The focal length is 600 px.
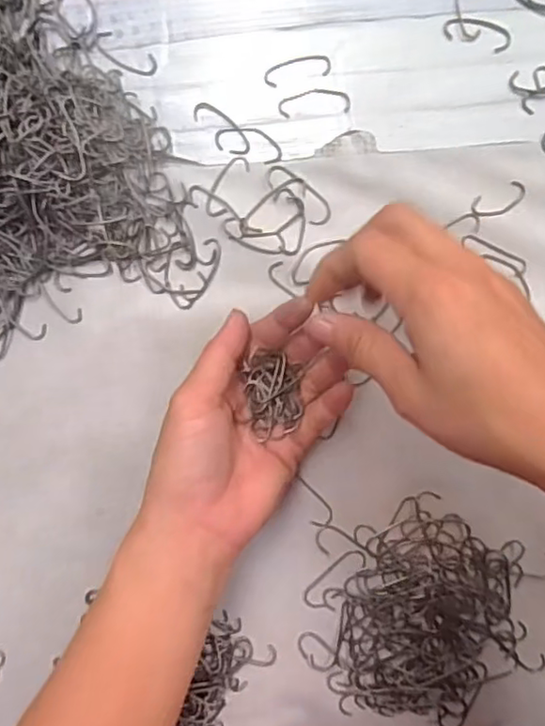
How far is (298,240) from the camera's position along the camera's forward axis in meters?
0.339

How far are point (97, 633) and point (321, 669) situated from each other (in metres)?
0.149

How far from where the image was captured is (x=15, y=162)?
0.327 m

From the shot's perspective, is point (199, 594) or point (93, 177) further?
point (93, 177)

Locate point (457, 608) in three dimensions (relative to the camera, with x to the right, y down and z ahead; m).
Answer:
(0.109, 0.143, 0.354)

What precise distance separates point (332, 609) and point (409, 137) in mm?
277

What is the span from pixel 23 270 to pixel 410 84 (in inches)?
9.46

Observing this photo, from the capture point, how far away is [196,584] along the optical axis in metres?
0.288

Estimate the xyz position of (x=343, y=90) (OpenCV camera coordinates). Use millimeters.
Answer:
(40, -153, 328)

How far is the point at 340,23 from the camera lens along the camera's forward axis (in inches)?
12.71

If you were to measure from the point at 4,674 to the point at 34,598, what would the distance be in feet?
0.163

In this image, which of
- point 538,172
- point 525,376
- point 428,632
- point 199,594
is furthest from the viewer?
point 428,632

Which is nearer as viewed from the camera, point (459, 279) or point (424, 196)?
point (459, 279)

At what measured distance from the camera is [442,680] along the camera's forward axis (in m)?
0.359

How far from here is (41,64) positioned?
0.331m

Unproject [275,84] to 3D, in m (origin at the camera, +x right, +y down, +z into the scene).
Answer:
(0.002, -0.155, 0.330)

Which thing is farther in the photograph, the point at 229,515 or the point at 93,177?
the point at 93,177

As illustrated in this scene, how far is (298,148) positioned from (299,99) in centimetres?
2.8

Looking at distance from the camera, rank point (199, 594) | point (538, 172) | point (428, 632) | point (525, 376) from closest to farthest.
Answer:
point (525, 376) → point (199, 594) → point (538, 172) → point (428, 632)

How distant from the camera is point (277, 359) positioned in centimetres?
32.5

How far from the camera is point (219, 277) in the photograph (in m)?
0.345

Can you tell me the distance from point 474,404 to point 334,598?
7.98 inches

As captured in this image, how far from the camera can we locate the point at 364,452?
13.81 inches
